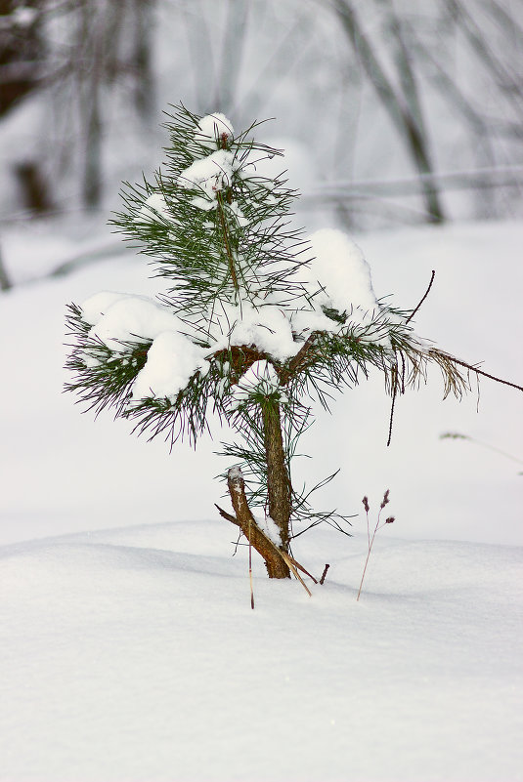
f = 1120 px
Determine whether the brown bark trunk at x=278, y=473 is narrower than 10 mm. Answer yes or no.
No
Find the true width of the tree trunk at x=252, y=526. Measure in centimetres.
1.6
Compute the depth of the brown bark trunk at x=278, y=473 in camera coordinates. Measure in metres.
1.173
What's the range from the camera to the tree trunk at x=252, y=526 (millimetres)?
1152
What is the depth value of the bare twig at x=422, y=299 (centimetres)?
111.6
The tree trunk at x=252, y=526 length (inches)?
4.7
